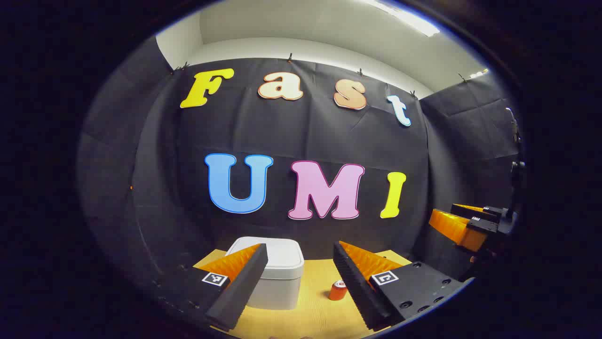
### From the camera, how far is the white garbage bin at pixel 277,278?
about 27.7 cm

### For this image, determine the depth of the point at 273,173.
about 66.8 cm

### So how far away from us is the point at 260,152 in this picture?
about 66.1 cm

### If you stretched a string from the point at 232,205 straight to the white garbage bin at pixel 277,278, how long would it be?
about 47.1 cm

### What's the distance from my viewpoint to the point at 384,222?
about 73.2 cm

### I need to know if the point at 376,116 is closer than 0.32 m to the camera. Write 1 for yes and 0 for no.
0

